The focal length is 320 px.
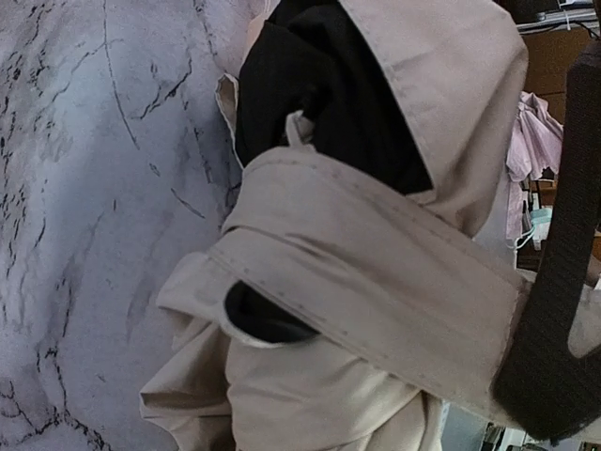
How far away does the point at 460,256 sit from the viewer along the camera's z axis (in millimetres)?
49

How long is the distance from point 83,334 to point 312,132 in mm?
79

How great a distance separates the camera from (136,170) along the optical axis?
0.265 feet

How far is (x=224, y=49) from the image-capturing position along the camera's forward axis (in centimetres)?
10.1

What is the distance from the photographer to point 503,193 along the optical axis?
0.495m

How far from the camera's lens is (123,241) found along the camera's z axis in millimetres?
78

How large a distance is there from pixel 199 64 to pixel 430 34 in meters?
0.074

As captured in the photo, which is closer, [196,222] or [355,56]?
[355,56]

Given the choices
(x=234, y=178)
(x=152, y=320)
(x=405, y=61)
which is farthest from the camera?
(x=234, y=178)

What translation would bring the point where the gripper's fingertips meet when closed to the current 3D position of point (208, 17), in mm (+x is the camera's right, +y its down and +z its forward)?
(-37, -132, 2)

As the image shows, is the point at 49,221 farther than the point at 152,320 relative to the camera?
No

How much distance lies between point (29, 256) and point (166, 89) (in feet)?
0.208

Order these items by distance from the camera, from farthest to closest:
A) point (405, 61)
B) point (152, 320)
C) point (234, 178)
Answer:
point (234, 178) > point (152, 320) > point (405, 61)

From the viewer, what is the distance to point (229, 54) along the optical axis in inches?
4.02

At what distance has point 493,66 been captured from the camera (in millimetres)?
62

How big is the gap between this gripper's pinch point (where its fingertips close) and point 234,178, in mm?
77

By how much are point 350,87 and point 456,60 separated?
2.8 cm

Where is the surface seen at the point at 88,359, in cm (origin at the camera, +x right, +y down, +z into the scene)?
(-6.0, 3.5, 6.8)

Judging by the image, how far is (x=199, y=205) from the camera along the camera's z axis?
0.096 meters

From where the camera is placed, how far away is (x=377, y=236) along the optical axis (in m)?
0.053

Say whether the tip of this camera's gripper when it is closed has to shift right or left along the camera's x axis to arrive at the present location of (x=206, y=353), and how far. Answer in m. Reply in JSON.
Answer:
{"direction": "left", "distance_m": 0.025}

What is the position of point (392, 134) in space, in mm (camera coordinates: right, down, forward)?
(18, -21, 64)

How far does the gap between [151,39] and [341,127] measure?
0.071 metres

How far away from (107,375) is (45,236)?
4.2cm

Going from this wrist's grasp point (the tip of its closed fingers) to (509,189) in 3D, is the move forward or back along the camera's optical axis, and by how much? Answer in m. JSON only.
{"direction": "forward", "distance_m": 0.449}

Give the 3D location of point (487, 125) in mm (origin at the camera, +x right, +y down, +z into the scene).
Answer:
(44, -26, 65)
